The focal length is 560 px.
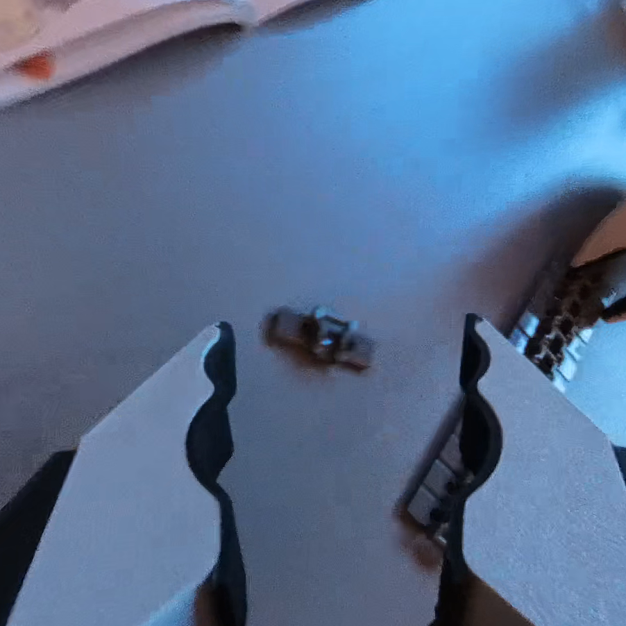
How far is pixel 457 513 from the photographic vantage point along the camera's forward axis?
7.6cm

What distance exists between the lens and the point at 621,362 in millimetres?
261

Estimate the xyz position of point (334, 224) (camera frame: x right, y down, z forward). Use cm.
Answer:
(0.9, -3.1, 21.6)

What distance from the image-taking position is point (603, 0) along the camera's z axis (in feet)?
1.167

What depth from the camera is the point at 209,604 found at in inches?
2.66

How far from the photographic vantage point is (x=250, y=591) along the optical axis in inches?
6.29

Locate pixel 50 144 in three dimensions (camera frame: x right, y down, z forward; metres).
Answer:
(-0.078, -0.048, 0.181)

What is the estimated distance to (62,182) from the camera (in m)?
0.179

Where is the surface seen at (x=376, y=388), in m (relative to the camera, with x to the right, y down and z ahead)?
(0.024, 0.029, 0.201)

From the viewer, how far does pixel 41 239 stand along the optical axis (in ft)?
0.560

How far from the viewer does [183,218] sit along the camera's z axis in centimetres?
19.2

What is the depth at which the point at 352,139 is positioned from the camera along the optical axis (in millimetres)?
233
